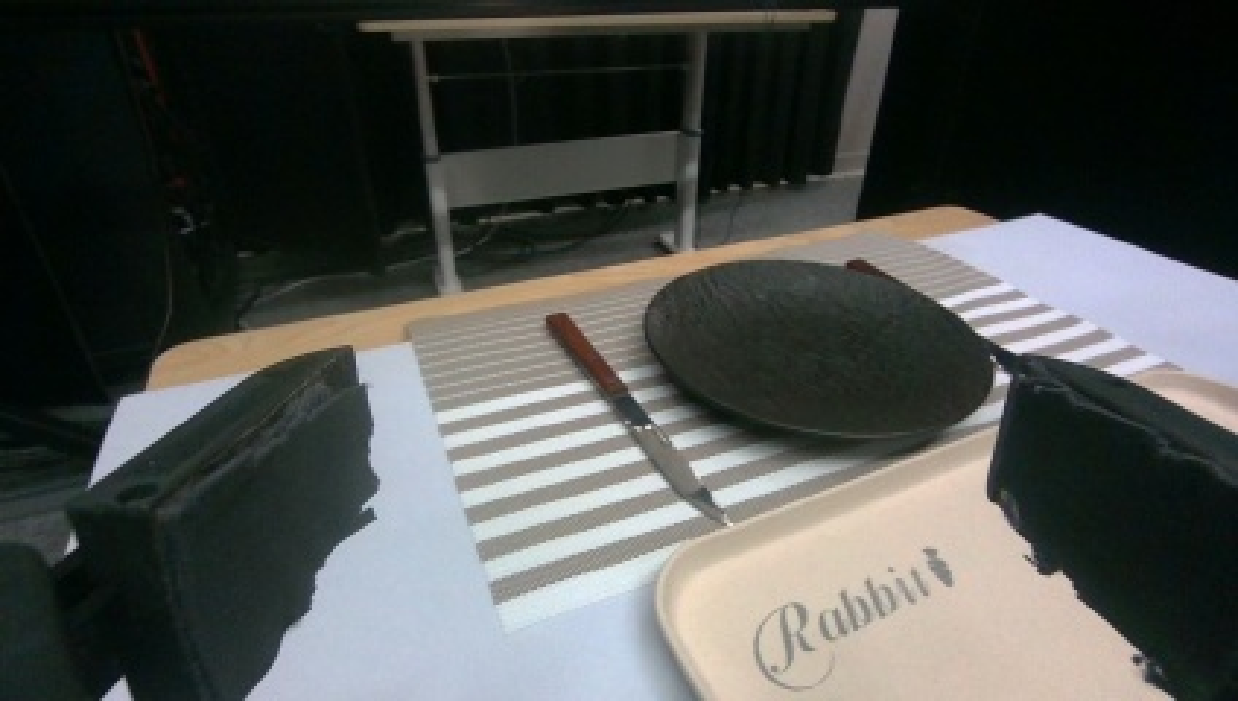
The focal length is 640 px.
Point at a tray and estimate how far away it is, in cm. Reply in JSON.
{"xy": [871, 594], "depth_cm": 25.7}
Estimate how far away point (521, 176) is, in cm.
176.4
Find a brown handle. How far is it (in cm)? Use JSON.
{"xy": [564, 331], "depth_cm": 42.0}
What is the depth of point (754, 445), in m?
0.336
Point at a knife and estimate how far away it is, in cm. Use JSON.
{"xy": [667, 460], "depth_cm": 32.6}
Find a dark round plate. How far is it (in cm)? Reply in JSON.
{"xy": [801, 343], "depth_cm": 41.1}
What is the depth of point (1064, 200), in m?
1.215
